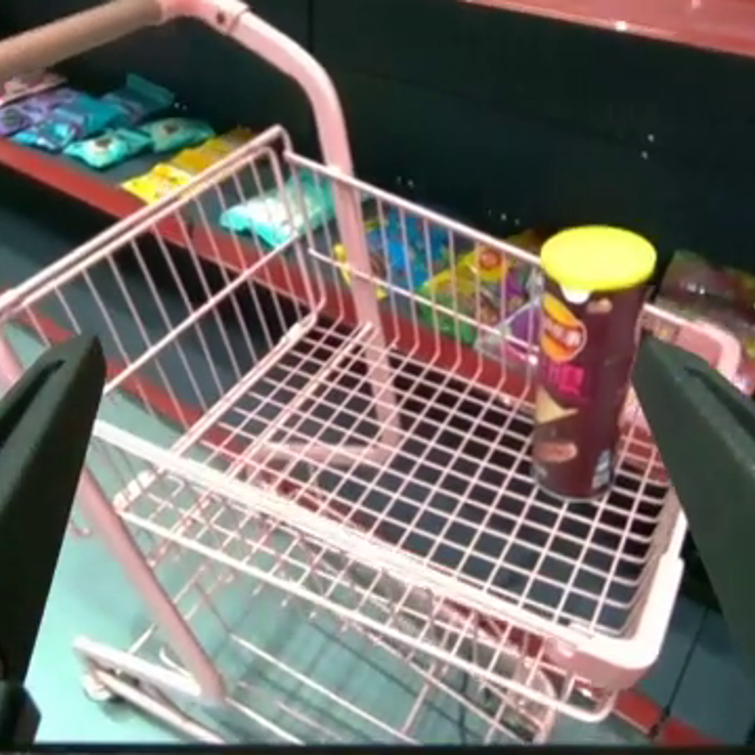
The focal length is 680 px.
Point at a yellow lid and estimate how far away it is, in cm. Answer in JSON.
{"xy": [600, 259], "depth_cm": 42.8}
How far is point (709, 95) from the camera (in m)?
0.748
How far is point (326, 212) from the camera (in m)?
1.001
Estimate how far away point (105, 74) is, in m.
1.380
